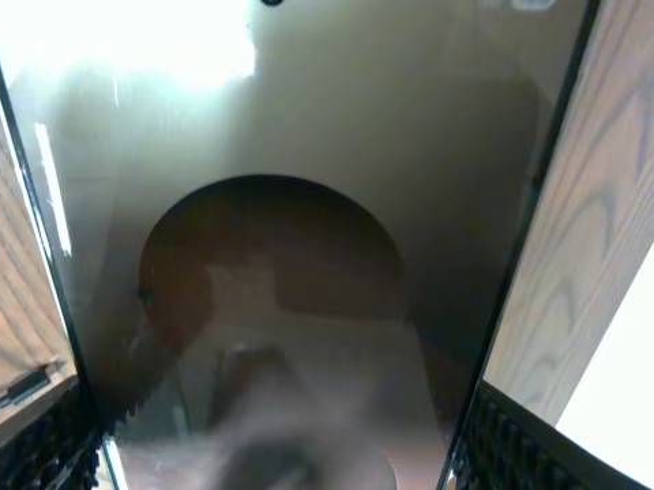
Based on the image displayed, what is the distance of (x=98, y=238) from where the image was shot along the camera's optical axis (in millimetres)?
72

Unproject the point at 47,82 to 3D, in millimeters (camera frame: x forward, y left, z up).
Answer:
(62, 41, 24)

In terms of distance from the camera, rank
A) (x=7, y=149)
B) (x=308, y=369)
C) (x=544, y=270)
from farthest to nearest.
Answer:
(x=544, y=270), (x=7, y=149), (x=308, y=369)

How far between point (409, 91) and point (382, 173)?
0.013m

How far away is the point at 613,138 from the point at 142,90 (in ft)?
1.205

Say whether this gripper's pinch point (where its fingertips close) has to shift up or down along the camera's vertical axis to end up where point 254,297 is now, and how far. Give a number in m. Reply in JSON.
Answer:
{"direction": "up", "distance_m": 0.025}

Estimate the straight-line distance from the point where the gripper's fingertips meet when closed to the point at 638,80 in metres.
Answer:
0.338

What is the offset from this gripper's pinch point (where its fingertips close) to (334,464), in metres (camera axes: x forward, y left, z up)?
(0.001, -0.011, -0.014)

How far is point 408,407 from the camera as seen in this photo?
0.090 metres

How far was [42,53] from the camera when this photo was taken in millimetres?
60

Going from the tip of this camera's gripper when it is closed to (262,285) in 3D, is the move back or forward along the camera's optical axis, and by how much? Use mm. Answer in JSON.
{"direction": "back", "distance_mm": 17}

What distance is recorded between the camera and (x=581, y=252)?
42.5 cm

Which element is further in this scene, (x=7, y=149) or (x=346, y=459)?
(x=7, y=149)

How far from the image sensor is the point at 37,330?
0.243 meters

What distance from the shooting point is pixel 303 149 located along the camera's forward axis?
68mm

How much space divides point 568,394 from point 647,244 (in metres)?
0.295

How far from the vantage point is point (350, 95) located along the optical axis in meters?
0.066

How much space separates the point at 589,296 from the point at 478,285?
482 mm

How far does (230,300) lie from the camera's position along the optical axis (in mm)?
78

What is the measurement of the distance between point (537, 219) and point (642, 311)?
251 mm

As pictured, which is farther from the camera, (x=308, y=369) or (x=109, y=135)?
(x=308, y=369)

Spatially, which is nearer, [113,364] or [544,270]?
[113,364]

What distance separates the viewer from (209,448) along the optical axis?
0.091 m

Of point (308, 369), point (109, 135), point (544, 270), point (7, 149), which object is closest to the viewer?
point (109, 135)

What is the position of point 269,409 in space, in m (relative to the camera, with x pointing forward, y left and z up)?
(0.088, 0.012, -0.033)

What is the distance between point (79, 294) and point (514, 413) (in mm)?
79

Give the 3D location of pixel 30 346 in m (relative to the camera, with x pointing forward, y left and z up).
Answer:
(0.248, 0.177, -0.061)
